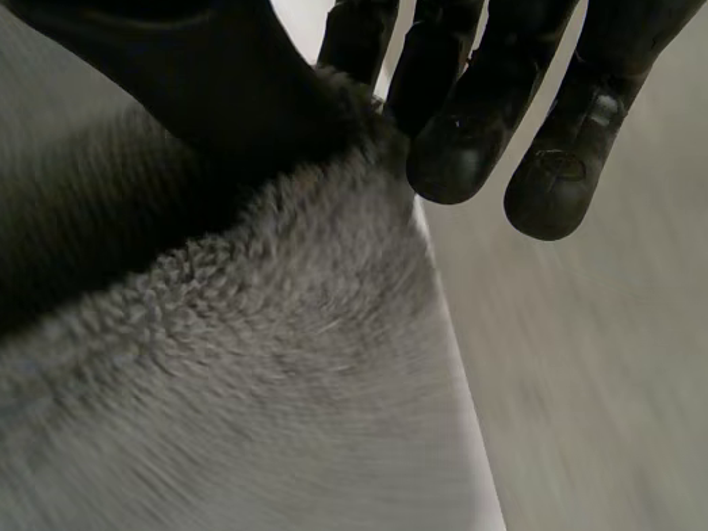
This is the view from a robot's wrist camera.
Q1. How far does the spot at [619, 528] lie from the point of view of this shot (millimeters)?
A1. Around 560 millimetres

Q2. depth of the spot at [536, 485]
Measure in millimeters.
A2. Around 606 millimetres

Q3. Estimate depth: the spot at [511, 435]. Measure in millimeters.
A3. Around 627 millimetres

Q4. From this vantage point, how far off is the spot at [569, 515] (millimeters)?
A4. Around 586 millimetres

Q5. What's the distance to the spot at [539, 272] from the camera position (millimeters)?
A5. Around 632 millimetres

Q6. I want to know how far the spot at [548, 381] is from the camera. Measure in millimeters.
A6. Around 612 millimetres

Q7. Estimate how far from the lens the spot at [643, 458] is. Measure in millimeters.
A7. Around 556 millimetres

